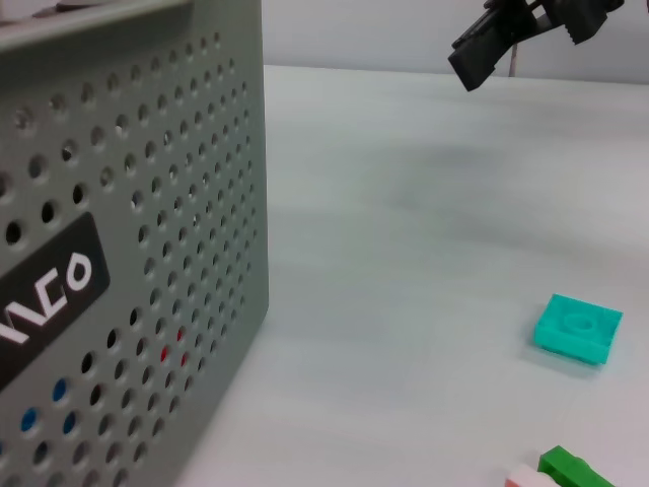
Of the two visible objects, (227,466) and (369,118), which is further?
(369,118)

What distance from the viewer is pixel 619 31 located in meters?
0.68

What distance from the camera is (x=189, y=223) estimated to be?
0.634 ft

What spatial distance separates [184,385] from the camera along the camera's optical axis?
0.20 meters

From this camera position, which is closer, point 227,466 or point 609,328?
point 227,466

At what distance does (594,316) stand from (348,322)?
0.371 feet

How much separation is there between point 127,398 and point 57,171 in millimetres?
70

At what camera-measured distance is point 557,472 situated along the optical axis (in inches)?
8.02

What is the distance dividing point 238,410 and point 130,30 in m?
0.16

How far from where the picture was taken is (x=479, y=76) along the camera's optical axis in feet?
1.00

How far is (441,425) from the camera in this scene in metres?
0.24

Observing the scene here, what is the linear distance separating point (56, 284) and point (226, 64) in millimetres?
103

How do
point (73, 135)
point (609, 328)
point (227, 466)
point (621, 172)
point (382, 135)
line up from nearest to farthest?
point (73, 135)
point (227, 466)
point (609, 328)
point (621, 172)
point (382, 135)

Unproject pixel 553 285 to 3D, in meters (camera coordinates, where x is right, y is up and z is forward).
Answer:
(0.124, -0.020, 0.328)

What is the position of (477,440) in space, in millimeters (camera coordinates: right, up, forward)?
(60, -73, 235)

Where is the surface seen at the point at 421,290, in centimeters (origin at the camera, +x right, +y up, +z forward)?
(5.5, -2.3, 32.7)

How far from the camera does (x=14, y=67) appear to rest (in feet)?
0.39

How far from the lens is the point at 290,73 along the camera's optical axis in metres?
0.76

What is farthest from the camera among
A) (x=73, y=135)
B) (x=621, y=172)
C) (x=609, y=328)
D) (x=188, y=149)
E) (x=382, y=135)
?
(x=382, y=135)

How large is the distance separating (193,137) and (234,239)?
54 mm

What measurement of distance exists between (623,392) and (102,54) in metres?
0.23

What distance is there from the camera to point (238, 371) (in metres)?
0.27
